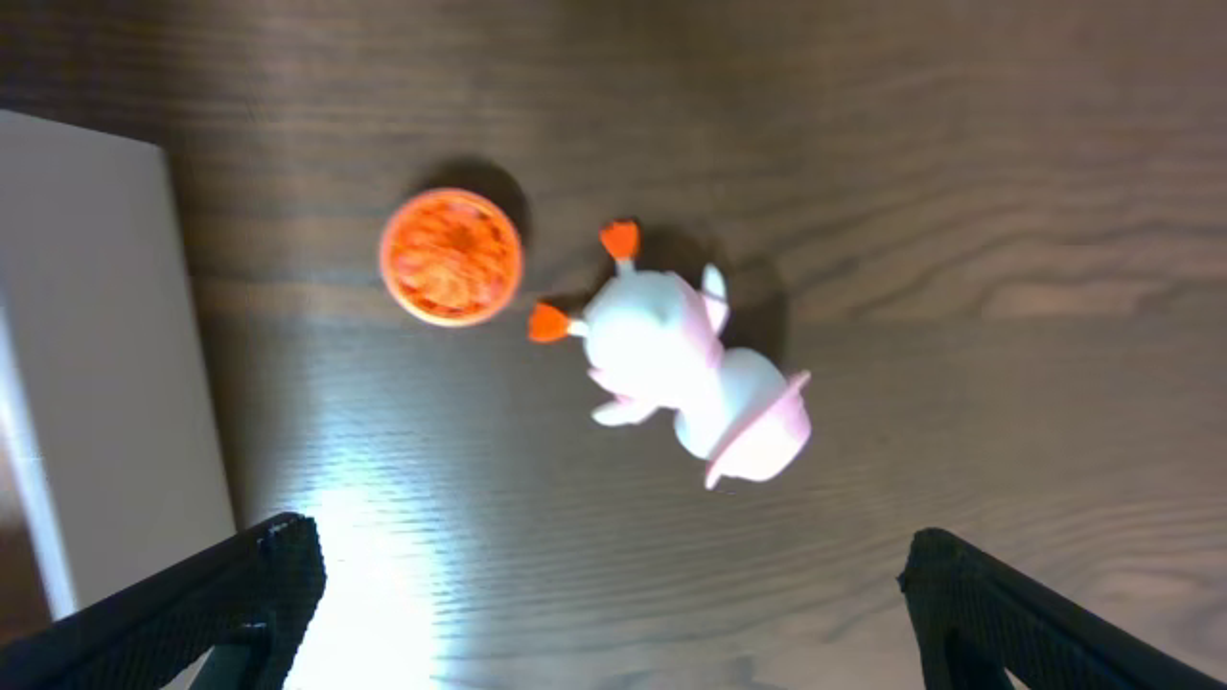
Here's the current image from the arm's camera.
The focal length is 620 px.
Q1. On a mirror-reversed display of this view, which side of the orange disc @ 449,248 would the white duck toy @ 648,326 show up on, right or left? Format: JSON
A1. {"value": "left"}

Q2. Tapping the white duck toy @ 648,326 on its left side as the camera sees it: will that move the white duck toy @ 648,326 away from the orange disc @ 449,248? Format: JSON
A2. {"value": "yes"}

